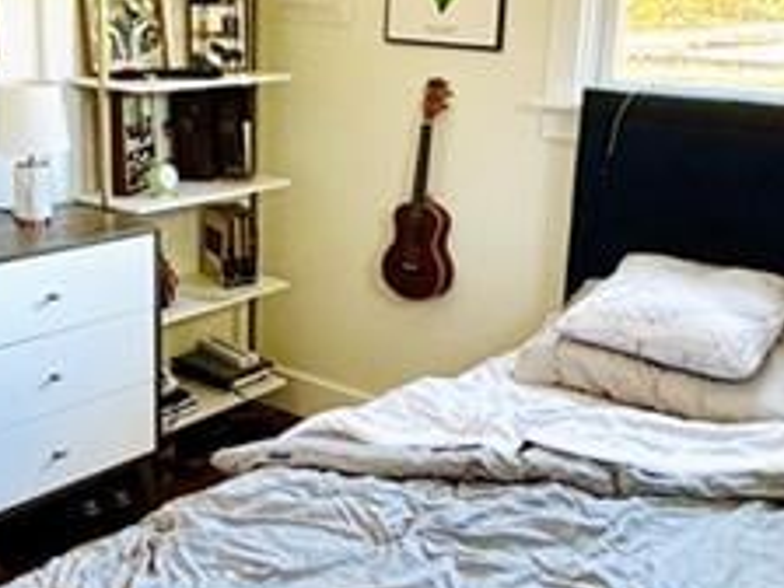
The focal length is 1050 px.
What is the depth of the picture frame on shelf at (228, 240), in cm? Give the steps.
Opposite edges: (229, 203), (228, 288)
True size ≈ 27.9 cm
Apparent size = √((229 - 228)² + (288 - 203)²) = 85 px
Distance = focal length · true size / apparent size = 1050 · 27.9 / 85 = 344.6 cm
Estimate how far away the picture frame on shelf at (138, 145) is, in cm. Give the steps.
Opposite edges: (134, 93), (133, 198)
True size ≈ 30.5 cm
Apparent size = √((134 - 133)² + (198 - 93)²) = 105 px
Distance = focal length · true size / apparent size = 1050 · 30.5 / 105 = 305.0 cm
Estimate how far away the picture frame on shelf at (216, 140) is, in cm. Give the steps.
Opposite edges: (212, 86), (211, 182)
True size ≈ 29.9 cm
Apparent size = √((212 - 211)² + (182 - 86)²) = 96 px
Distance = focal length · true size / apparent size = 1050 · 29.9 / 96 = 327.0 cm
